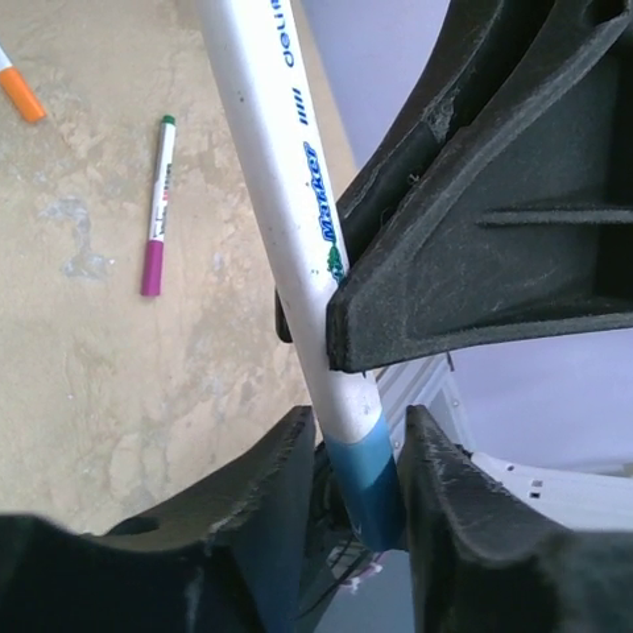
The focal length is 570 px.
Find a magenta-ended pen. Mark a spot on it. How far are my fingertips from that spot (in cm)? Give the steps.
Where the fingertips would meet: at (363, 414), depth ≈ 14.8 cm
Magenta-ended pen: at (152, 257), depth ≈ 40.9 cm
Ahead = object depth - fingertip depth = 40.9 - 14.8 = 26.1 cm
Right of the fingertips ≈ -16.6 cm
Down from the fingertips ≈ -7.1 cm
Straight-line distance = √(ahead² + right² + down²) = √(26.1² + (-16.6)² + (-7.1)²) = 31.7 cm
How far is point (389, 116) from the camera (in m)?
0.64
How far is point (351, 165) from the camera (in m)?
0.65
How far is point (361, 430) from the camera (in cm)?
10.6
